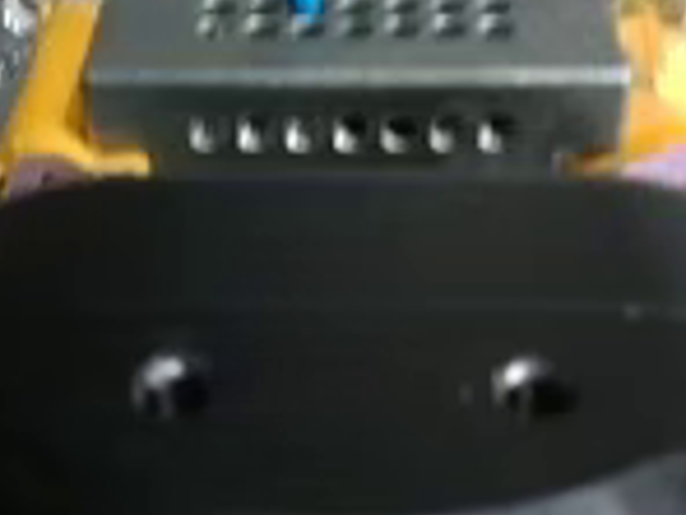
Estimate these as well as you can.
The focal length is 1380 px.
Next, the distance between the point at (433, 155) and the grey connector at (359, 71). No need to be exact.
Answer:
1 centimeter.
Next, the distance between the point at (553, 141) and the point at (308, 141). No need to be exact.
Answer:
2 centimeters.
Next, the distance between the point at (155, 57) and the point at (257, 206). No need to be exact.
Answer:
3 centimeters.
